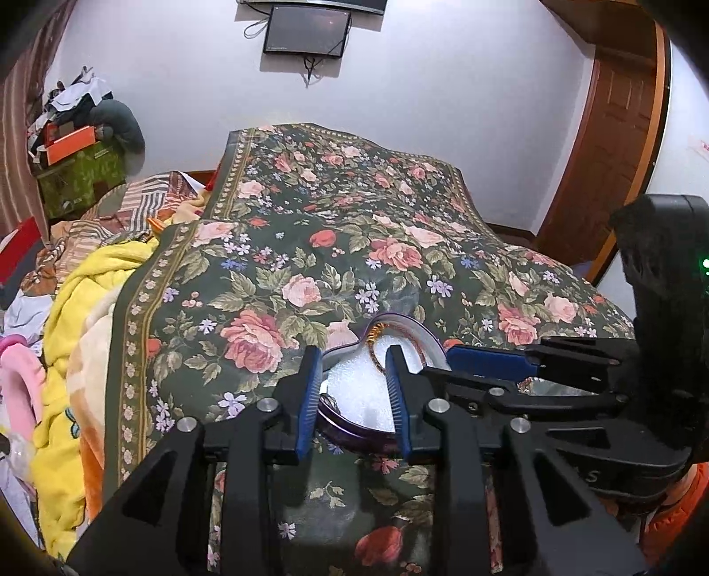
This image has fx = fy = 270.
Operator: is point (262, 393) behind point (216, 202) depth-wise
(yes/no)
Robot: no
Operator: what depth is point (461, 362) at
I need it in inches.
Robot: approx. 6.2 inches
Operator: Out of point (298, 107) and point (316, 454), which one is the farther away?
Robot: point (298, 107)
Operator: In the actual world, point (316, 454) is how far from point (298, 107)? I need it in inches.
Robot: approx. 59.4 inches
